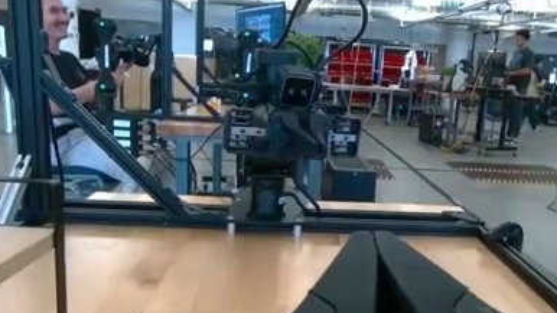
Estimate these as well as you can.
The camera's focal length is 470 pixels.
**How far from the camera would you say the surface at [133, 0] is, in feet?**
14.5 feet

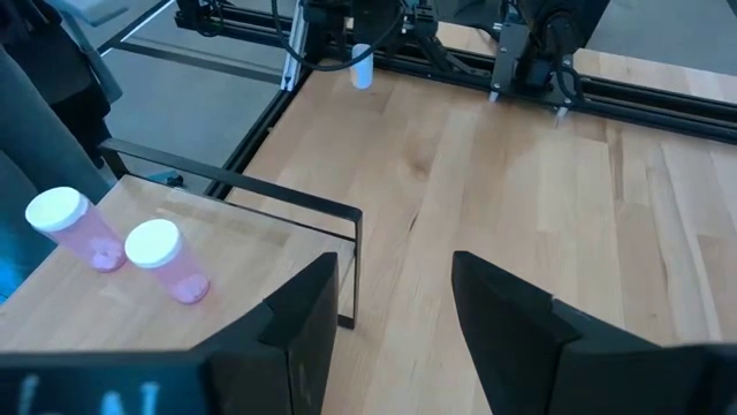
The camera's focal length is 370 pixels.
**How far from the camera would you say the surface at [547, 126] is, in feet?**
1.8 feet

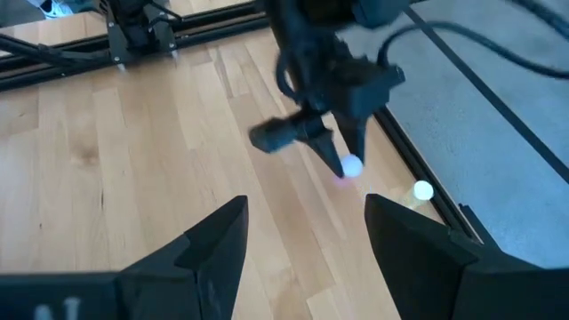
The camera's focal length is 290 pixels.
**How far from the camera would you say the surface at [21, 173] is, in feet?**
1.5 feet

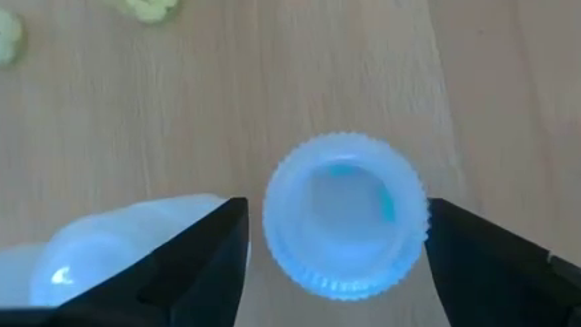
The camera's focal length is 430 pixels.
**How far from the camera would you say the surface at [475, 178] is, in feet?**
0.9 feet

